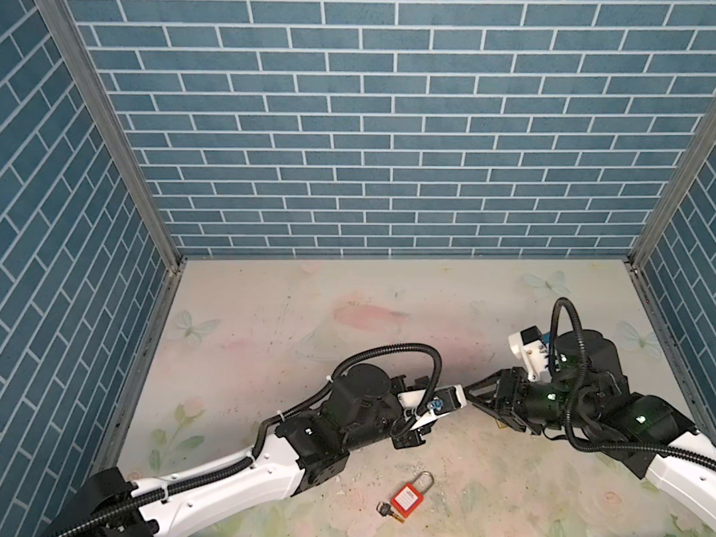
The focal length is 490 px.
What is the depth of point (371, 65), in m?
0.892
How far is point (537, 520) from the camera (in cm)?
84.0
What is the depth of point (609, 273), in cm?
122.8
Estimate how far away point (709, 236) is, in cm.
100.6
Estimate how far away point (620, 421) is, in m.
0.547
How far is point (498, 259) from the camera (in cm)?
125.8
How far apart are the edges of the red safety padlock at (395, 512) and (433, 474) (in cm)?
9.4
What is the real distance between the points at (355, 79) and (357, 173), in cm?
20.8
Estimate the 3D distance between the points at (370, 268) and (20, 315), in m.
0.714
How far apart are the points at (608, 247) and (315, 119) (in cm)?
79.9
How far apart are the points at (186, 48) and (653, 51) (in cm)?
84.3
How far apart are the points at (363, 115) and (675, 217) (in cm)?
75.4
